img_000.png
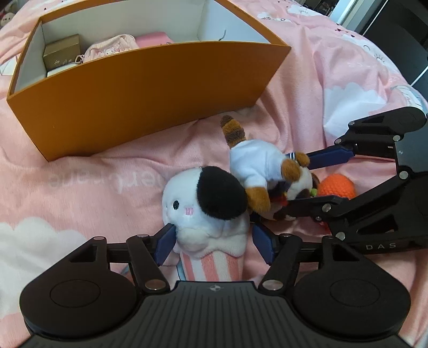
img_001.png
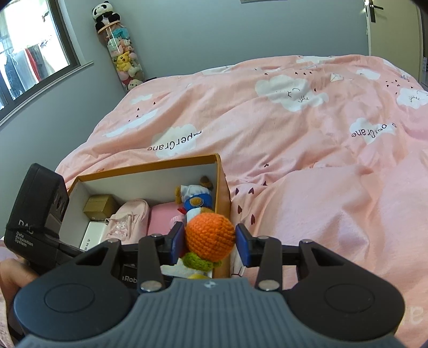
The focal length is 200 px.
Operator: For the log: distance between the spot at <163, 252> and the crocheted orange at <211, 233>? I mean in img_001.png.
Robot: Close to 39 millimeters.
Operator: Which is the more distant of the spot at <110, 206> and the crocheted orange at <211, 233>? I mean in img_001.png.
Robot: The spot at <110, 206> is further away.
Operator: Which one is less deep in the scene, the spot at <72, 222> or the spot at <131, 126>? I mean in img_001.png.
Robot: The nearer one is the spot at <72, 222>.
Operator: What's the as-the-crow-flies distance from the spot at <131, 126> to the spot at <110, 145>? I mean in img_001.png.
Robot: roughly 85 millimeters
